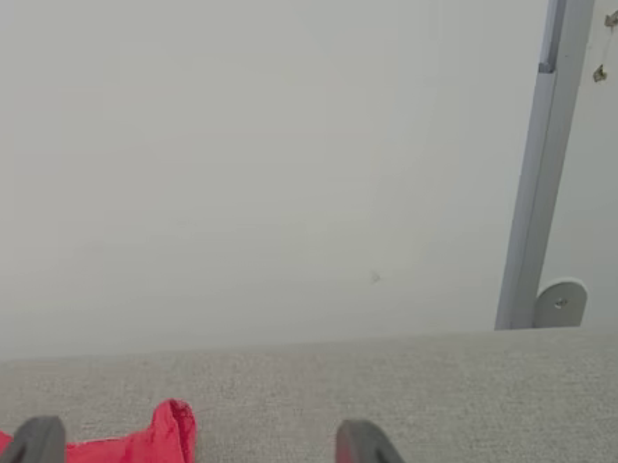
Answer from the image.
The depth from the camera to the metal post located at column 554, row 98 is 57.6 cm.
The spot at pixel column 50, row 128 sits 49.3 cm from the camera.
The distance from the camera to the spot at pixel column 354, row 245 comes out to 57.0 cm.
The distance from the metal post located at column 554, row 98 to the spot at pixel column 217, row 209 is 27.1 cm.
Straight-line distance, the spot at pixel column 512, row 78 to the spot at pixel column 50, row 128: 33.6 cm.
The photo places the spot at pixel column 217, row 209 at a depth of 53.7 cm.
